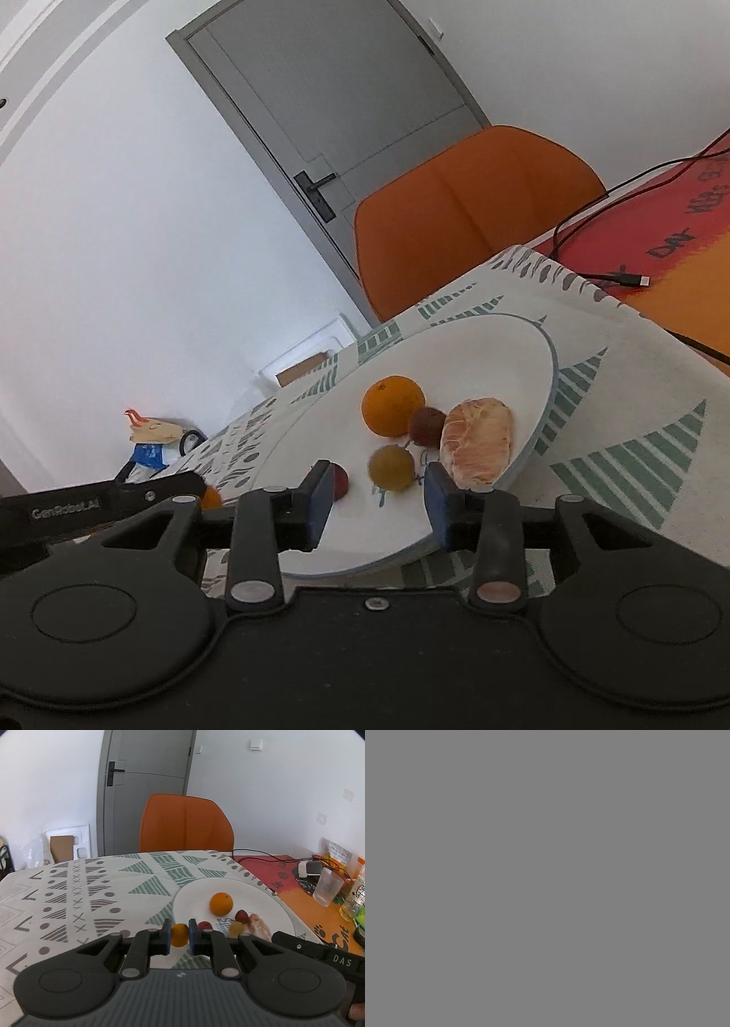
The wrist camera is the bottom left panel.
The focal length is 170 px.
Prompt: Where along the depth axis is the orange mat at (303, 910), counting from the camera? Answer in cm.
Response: ~35.6 centimetres

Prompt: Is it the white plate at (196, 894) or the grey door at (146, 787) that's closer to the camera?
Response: The white plate

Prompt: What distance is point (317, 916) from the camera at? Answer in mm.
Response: ~340 millimetres

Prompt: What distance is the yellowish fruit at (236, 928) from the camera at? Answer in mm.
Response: ~233 millimetres

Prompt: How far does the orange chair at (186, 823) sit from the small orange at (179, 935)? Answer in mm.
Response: ~714 millimetres

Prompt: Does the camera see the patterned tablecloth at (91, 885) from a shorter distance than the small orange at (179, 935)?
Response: No

